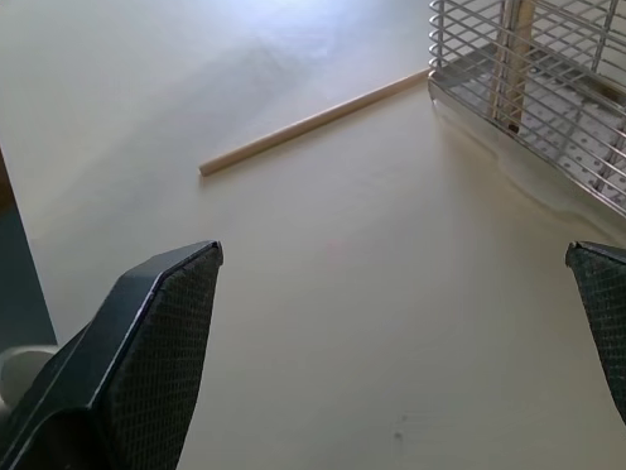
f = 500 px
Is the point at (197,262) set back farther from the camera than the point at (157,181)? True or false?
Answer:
False
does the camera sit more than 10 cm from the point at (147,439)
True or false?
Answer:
False
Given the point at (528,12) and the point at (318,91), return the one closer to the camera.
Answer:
The point at (528,12)
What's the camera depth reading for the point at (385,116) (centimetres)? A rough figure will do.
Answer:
36 cm
